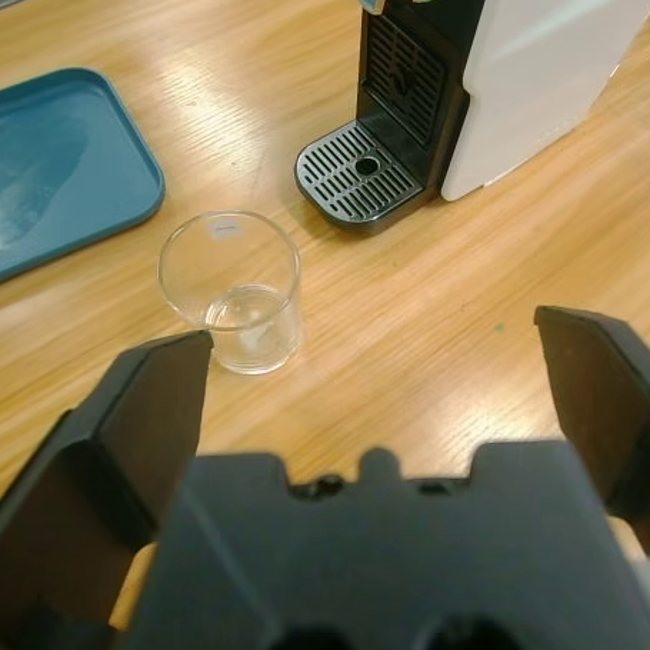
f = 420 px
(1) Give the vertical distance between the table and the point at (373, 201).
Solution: It's 2.3 cm up.
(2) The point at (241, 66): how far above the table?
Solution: It's 0.0 cm up.
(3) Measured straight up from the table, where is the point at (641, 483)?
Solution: Its height is 20.1 cm.
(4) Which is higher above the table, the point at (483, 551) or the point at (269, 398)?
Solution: The point at (483, 551) is higher.
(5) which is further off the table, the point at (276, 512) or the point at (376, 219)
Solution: The point at (276, 512) is higher.
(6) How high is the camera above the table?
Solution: It's 27.8 cm up.
